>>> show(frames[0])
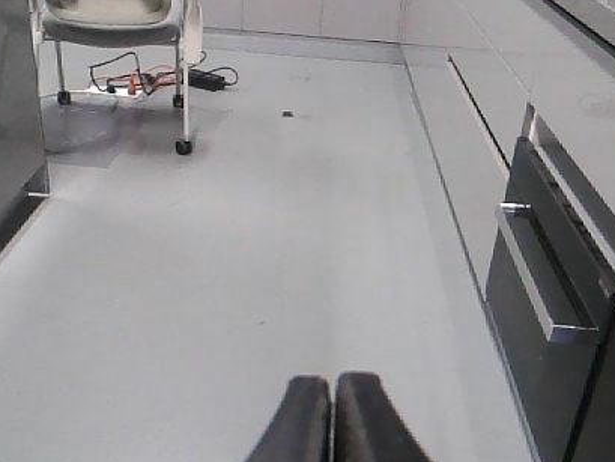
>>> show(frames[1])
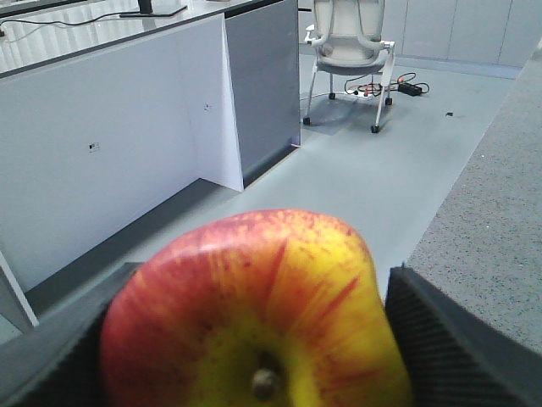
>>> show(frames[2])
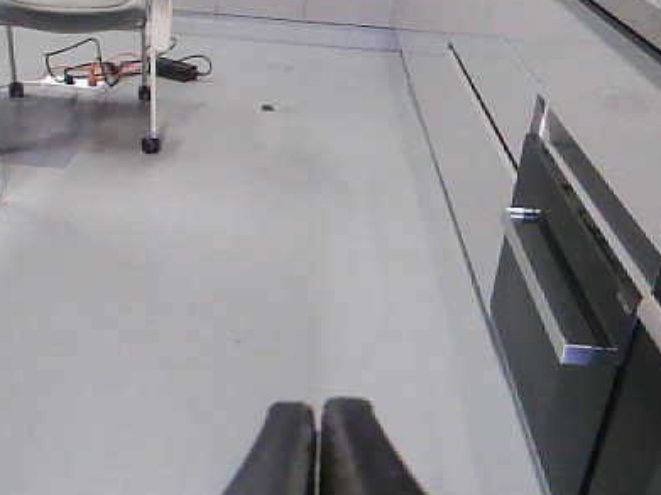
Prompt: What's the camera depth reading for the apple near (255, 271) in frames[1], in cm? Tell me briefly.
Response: Approximately 9 cm.

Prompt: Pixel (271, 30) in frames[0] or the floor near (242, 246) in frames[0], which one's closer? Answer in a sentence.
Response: That would be the floor near (242, 246) in frames[0].

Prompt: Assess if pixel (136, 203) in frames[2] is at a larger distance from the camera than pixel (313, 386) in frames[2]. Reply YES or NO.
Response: YES

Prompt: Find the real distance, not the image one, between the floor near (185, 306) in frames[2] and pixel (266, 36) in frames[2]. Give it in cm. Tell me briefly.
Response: ~238 cm

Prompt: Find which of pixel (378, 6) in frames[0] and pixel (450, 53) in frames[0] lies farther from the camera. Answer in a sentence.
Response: Pixel (378, 6) in frames[0] is the farther one.

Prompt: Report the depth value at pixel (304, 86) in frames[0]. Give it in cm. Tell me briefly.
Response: Roughly 344 cm.

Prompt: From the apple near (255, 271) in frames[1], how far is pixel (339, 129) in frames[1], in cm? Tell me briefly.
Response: About 289 cm apart.

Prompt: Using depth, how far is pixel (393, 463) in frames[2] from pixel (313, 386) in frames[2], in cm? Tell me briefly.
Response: Around 155 cm, point to point.

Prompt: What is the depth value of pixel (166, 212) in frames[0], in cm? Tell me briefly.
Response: Roughly 221 cm from the viewpoint.

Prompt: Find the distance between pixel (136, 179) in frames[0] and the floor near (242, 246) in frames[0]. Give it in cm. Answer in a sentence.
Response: I get 54 cm.

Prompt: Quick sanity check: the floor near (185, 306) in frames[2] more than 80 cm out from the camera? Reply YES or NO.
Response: YES

